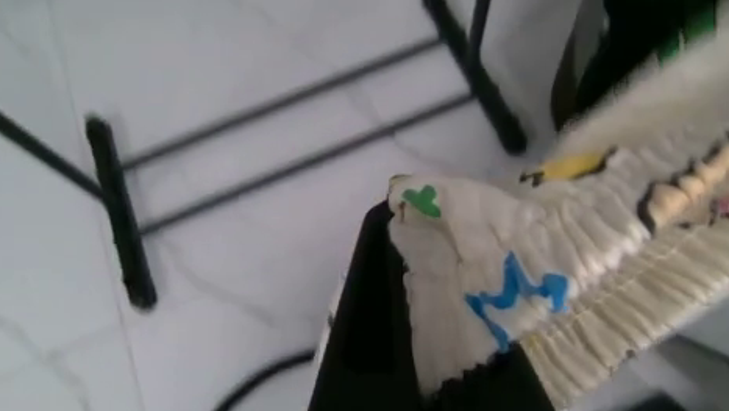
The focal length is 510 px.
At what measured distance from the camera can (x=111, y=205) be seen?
896 mm

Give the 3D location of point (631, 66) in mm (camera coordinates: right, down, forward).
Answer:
(274, -142, 526)

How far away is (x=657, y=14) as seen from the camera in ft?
1.632

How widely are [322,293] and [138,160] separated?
0.449 m

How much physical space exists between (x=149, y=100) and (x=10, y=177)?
1.005 feet

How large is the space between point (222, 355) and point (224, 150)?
1.261 feet

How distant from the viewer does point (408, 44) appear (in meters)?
1.042

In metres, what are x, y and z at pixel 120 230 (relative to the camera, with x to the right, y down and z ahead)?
(-0.429, 0.045, 0.883)

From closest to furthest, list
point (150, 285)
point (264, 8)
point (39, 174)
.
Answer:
point (150, 285), point (39, 174), point (264, 8)

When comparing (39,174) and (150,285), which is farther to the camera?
(39,174)

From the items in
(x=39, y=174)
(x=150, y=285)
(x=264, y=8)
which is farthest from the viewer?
(x=264, y=8)

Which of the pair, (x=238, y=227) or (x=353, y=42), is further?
(x=353, y=42)

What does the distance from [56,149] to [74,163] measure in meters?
0.051

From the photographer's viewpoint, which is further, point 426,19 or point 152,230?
point 426,19

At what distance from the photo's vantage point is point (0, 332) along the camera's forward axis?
2.841ft

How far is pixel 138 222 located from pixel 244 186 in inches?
8.13

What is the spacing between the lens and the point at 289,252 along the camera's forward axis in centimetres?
89.1

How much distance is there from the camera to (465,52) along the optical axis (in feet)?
3.136

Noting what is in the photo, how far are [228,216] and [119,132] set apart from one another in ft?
0.997

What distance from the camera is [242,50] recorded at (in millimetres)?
1061

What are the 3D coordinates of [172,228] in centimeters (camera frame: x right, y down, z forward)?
(-35.1, 4.4, 92.0)

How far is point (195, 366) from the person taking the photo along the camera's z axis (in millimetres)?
825

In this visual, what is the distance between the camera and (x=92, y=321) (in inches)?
34.03
